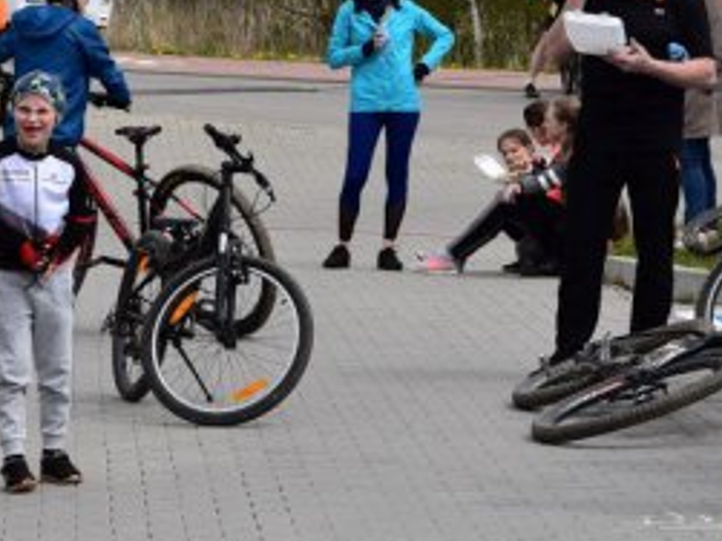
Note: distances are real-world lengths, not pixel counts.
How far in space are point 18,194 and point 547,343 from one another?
4.49m

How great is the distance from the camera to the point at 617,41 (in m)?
13.3

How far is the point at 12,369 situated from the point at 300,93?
2398 centimetres

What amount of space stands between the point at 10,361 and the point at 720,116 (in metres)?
8.58

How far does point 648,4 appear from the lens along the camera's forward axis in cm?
1374

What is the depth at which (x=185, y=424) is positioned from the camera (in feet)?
44.7

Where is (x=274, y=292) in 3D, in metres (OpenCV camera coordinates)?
(-0.33, 0.08, 13.60)

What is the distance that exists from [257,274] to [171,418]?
701 mm

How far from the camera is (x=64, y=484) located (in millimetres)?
12121

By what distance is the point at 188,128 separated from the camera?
3033 centimetres

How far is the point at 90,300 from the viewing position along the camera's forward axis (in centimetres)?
1777

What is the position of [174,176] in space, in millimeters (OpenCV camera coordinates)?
(-819, -409, 15386)

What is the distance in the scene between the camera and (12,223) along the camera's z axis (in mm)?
12038

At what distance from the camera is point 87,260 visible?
15310mm

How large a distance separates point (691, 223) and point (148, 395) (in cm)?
297

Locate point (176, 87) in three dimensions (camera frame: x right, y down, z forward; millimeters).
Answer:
(-1911, -1895, 36476)

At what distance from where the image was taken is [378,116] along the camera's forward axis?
1918cm

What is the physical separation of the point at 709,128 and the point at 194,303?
18.6 feet
